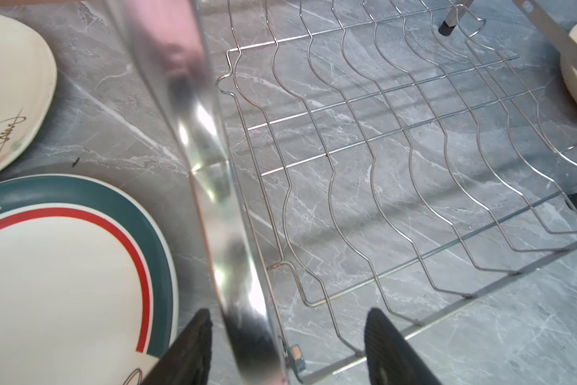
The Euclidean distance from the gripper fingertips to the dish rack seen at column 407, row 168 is 20.8 cm.
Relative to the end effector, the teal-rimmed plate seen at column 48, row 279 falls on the left.
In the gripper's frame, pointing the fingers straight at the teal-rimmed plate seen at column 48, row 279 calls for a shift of 17.4 cm left and 6.6 cm down.
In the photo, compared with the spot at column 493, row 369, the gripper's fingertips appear higher.
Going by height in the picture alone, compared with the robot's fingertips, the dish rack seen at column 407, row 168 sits higher.
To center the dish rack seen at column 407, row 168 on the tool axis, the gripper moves 11.7 cm right and 2.6 cm down.
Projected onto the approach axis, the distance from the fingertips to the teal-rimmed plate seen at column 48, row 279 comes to 8.3 cm.
